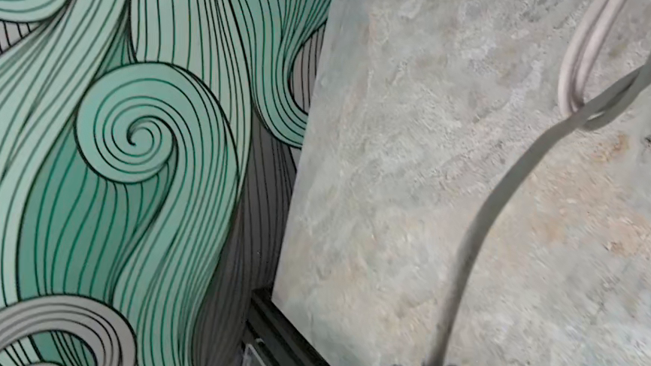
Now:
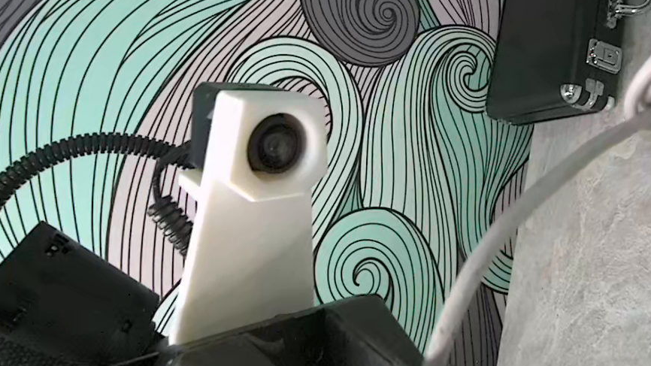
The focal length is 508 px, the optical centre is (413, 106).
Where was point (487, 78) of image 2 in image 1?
out of view
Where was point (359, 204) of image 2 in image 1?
[132, 57]
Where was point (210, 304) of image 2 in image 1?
moved
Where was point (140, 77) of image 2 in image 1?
out of view
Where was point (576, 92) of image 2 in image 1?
out of view
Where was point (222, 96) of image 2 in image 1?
moved
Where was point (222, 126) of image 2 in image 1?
moved
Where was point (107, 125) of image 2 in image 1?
out of view
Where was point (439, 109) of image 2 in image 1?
out of view
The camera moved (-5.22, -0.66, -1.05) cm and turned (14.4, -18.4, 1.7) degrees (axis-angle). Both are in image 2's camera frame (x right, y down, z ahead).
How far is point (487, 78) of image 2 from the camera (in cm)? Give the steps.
In image 1: out of view, so can't triangulate
Estimated depth ≈ 75.1 cm
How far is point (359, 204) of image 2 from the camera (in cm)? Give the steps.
In image 1: (132, 57)
Lens distortion: small
Without the rotation = (132, 57) rotated by (-14.4, 18.4, -1.7) degrees = (318, 190)
Parallax in x = 318 − 359 = -41 px
Pixels from centre = 318 − 413 = -95 px
Depth = (focal length × move right − pixels from centre × move ahead) ÷ parallax = (508 × (-5.22) − (-95) × (-1.05)) ÷ (-41) = (-2651.76 − 99.75) ÷ (-41) = -2751.51 ÷ (-41) = 67.1 cm
